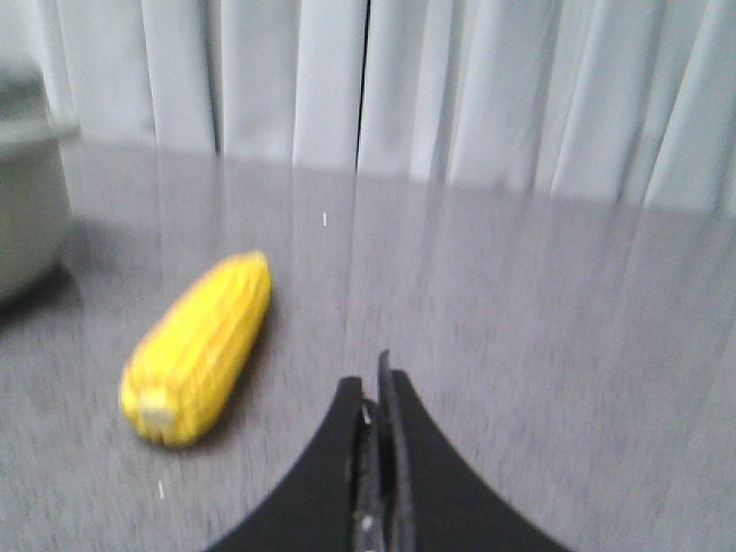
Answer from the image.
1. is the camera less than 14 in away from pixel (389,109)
no
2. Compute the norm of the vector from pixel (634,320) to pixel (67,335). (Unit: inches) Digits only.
16.5
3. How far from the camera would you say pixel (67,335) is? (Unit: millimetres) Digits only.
371
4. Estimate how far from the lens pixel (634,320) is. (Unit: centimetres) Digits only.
45.9
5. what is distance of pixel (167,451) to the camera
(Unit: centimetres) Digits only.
28.6
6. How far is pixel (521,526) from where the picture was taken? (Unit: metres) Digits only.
0.065
